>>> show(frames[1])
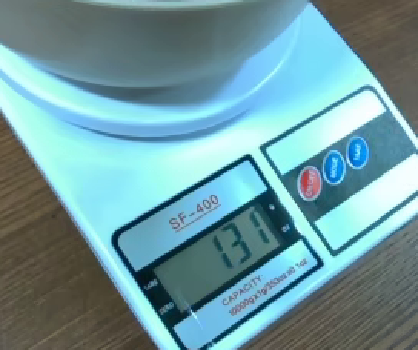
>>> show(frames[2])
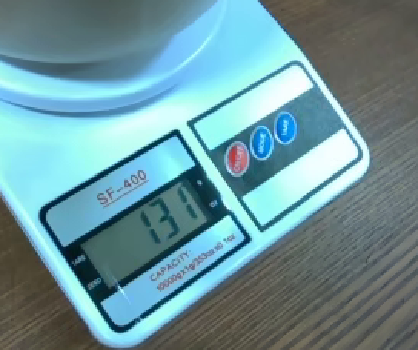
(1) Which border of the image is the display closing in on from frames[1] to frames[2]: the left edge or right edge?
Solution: left edge
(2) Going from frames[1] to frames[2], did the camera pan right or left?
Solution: right
